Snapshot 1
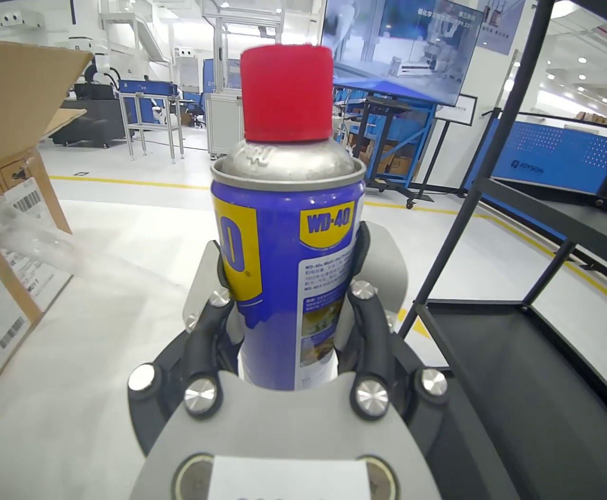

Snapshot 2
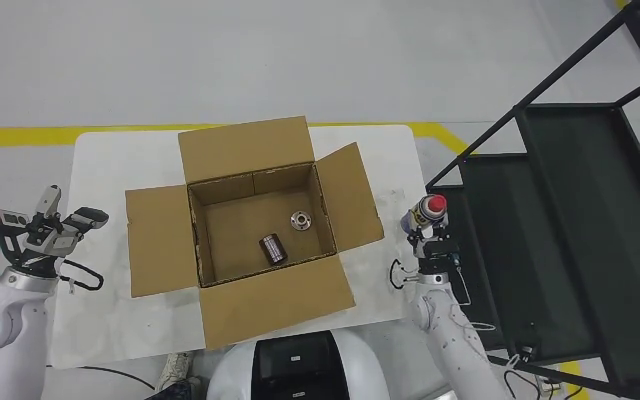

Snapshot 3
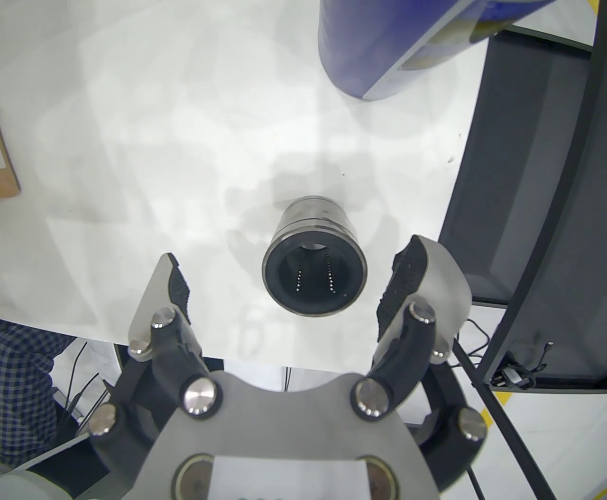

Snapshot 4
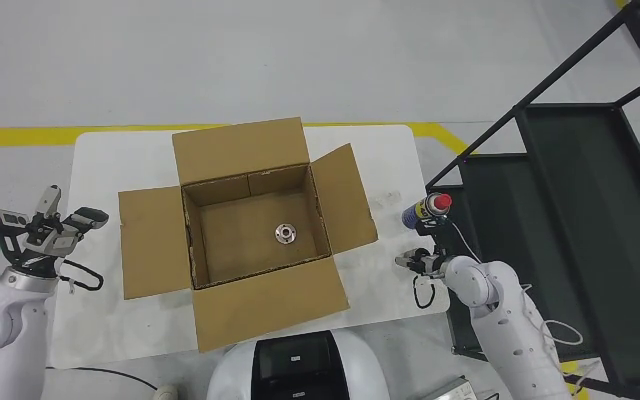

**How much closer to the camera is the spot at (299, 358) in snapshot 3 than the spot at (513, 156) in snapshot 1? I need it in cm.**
192.5 centimetres

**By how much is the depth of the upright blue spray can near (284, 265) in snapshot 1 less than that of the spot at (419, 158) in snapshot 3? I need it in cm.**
6.3 centimetres

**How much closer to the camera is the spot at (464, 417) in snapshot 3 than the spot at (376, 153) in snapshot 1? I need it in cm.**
239.4 centimetres

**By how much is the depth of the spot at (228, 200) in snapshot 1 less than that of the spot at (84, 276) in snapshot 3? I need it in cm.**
14.0 centimetres

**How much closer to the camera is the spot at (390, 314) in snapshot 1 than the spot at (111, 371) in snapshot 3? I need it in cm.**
54.2 centimetres

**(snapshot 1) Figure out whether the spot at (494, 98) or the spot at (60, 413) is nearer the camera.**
The spot at (60, 413)

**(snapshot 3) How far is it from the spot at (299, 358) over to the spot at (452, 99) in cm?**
About 24.6 centimetres

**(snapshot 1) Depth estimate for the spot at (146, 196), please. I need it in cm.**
About 221.6 centimetres

